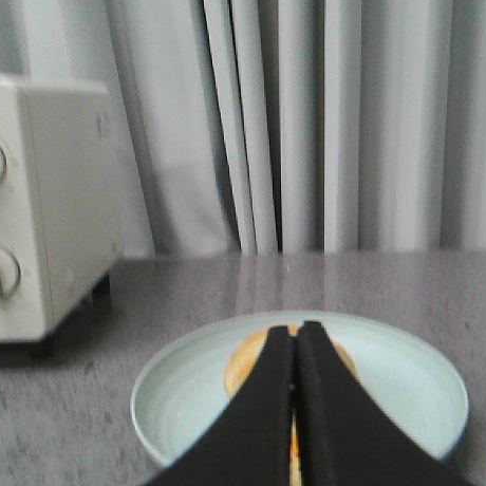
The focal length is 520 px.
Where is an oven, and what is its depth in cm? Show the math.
Position in the image: (52, 190)
Edges: (40, 83), (40, 340)
Size in the image = 340 - 83 = 257 px
Actual size ~ 18.3 cm
Depth = focal length * actual size / size in the image = 520 * 18.3 / 257 = 37.0 cm
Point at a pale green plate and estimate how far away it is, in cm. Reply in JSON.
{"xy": [402, 387], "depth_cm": 34.7}
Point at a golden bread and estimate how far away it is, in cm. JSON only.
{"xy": [241, 365], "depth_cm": 31.8}
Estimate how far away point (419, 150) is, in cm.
67.9
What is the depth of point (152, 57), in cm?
66.0
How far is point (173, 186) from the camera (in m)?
0.699
